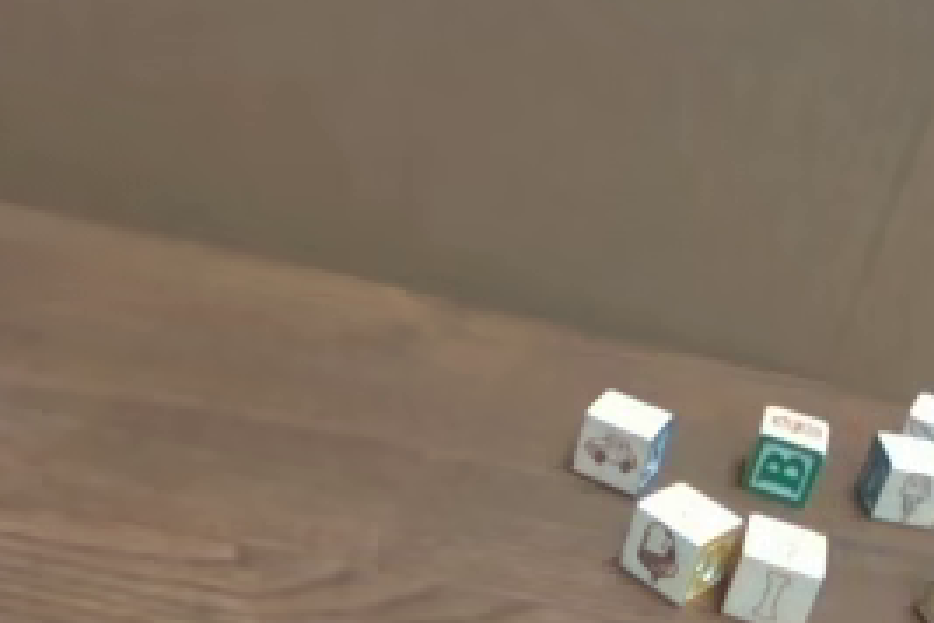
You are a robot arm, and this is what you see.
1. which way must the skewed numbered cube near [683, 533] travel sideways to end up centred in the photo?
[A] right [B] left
[B] left
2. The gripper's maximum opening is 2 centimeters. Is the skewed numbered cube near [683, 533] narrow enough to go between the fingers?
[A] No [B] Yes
[A] No
